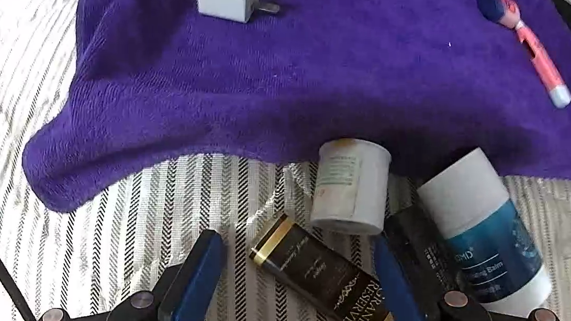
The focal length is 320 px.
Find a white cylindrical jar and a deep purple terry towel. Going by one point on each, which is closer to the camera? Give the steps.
White cylindrical jar: pixel (350, 184), depth: about 11.3 cm
Deep purple terry towel: pixel (358, 64), depth: about 16.7 cm
Compare the depths: 11.3 < 16.7
Closer to the camera: white cylindrical jar
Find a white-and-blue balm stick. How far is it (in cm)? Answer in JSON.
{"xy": [489, 236], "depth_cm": 10.8}
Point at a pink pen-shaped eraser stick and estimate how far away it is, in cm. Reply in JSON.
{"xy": [544, 58], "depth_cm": 19.6}
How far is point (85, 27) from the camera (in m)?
0.117
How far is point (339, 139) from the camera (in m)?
0.120
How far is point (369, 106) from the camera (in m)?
0.117
